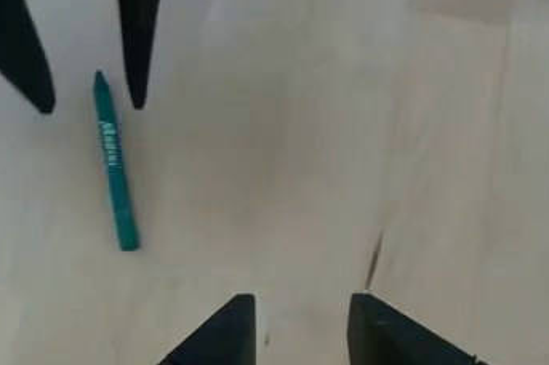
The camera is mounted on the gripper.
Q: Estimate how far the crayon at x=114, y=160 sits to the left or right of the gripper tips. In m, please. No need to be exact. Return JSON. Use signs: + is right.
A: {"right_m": -0.07}
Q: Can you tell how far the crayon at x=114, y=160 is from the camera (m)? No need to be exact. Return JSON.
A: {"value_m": 0.24}
